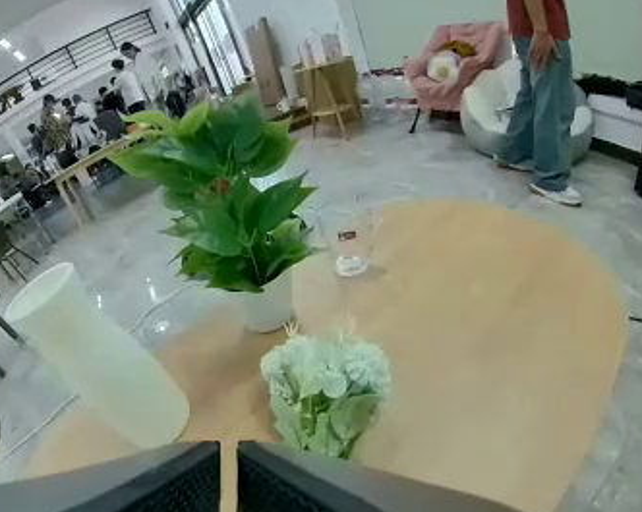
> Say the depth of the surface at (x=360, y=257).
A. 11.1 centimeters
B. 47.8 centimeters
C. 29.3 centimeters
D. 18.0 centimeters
B
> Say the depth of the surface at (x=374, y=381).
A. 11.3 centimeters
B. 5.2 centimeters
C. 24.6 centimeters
C
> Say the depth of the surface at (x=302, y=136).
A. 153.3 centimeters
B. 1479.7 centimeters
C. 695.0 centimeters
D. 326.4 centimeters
D
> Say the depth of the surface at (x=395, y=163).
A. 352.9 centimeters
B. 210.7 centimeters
B
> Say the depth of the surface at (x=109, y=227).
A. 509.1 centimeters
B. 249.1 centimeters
B
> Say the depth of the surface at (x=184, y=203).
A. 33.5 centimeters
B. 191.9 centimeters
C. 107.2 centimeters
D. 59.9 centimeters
A
